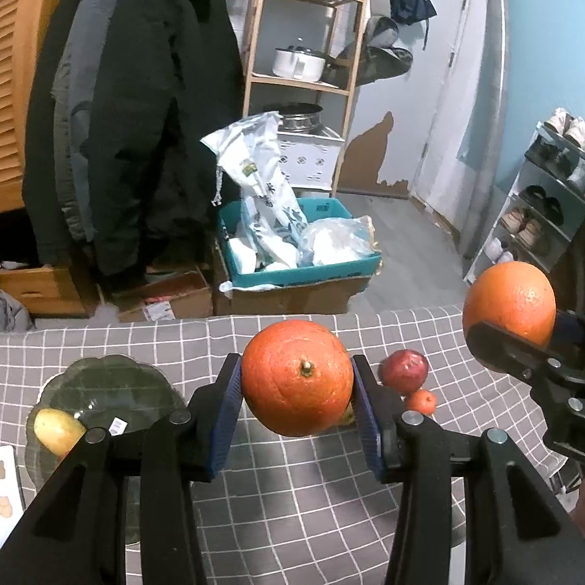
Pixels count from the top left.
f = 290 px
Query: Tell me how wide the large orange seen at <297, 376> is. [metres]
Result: 0.040 metres
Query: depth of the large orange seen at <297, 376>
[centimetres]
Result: 9.0 centimetres
